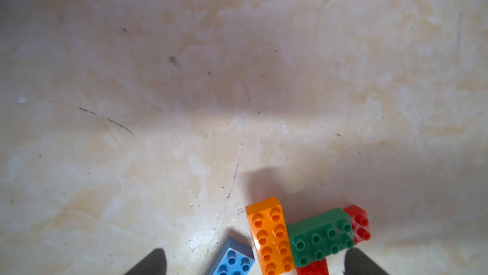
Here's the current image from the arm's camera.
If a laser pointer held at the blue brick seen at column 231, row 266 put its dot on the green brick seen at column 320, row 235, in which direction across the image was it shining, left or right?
right
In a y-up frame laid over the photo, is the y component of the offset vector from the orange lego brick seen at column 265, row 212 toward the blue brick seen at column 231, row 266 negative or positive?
negative
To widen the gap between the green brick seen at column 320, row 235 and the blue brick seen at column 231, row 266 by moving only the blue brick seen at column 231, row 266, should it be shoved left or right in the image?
left
